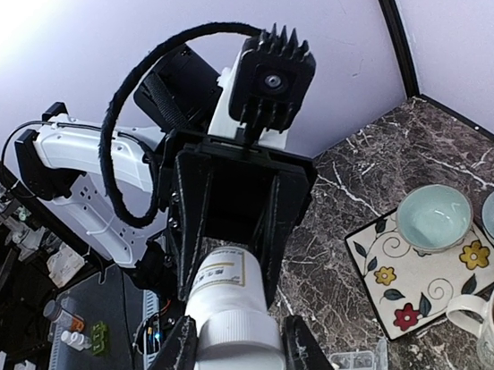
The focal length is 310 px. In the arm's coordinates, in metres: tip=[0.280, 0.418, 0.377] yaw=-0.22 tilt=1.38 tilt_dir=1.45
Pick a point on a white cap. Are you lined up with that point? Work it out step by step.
White cap: pixel (241, 351)
Spot straight below the gripper: (240, 329)
Error right in the picture ≈ 0.006 m
Error up in the picture ≈ -0.013 m
Picture right, in the arm's axes = (cos(yaw), sin(yaw)) = (cos(-0.22), sin(-0.22)) = (0.976, -0.218)
Picture up, in the arm's axes = (-sin(yaw), cos(yaw)) = (0.218, 0.976)
Move = error right · picture right + error up · picture up = 0.006 · (0.976, -0.218) + (-0.013) · (0.218, 0.976) = (0.003, -0.014) m
Goal = tip + move = (0.280, 0.418) + (0.003, -0.014) = (0.283, 0.404) m
Distance to move = √(0.003² + (-0.014)²) = 0.014 m
Lined up (within 0.02 m)? 0.014 < 0.02, so yes
